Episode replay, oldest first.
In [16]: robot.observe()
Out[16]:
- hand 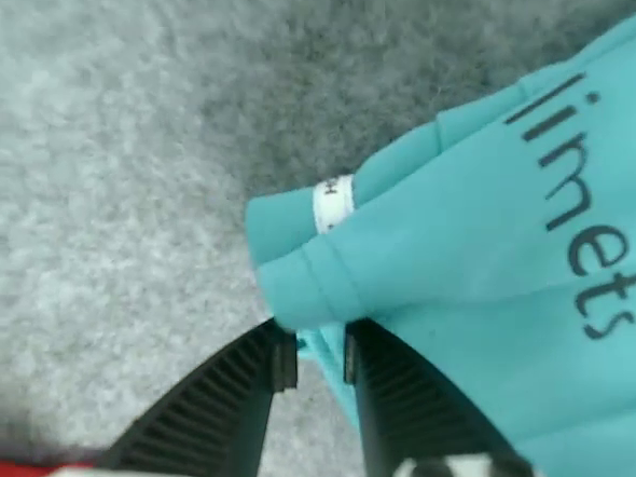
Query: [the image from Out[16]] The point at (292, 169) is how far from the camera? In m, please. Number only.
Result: 0.132
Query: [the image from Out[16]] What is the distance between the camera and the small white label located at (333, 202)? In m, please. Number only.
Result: 0.121
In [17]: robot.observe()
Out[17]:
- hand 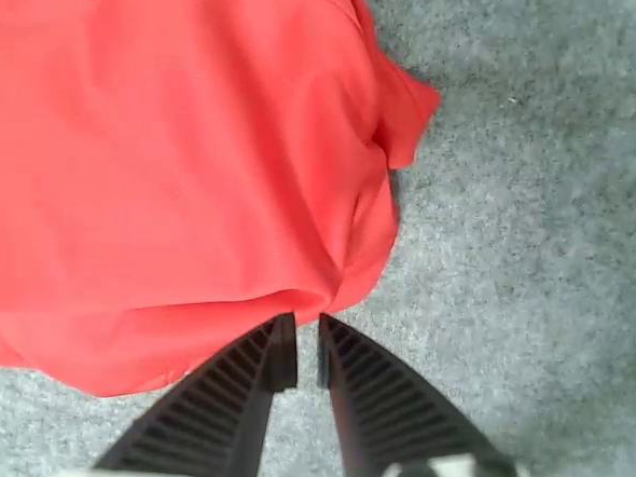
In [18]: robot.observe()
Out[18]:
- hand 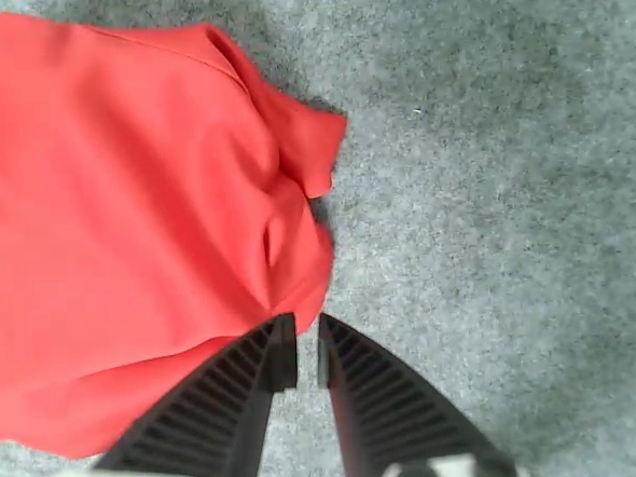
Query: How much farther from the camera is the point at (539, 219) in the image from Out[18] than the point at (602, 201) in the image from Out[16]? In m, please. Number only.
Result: 0.116
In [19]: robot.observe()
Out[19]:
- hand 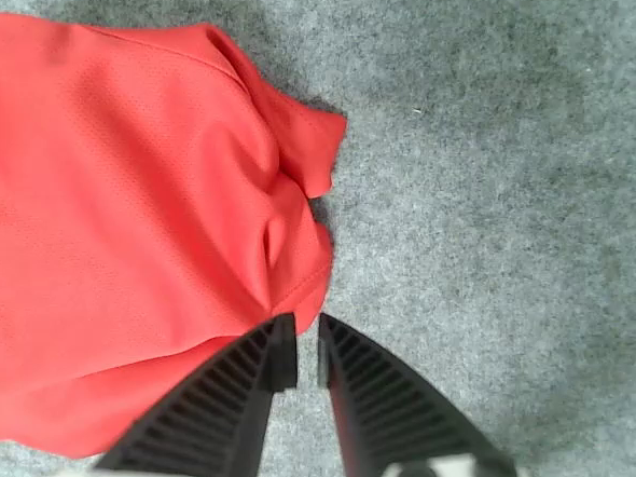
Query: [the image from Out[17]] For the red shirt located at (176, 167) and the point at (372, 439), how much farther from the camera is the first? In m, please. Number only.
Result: 0.079
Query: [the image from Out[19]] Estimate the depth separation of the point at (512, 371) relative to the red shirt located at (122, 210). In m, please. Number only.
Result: 0.073
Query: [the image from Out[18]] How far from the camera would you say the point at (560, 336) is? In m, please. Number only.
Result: 0.236
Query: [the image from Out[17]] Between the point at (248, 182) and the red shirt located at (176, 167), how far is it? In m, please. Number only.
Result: 0.025
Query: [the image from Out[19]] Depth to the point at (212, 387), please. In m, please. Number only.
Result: 0.095
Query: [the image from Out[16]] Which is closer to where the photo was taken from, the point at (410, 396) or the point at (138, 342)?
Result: point at (410, 396)
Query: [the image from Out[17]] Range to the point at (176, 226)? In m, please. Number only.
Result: 0.170
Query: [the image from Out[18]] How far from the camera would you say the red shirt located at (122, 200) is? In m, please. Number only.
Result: 0.167
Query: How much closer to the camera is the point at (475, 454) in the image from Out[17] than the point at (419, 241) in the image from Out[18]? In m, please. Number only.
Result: 0.151
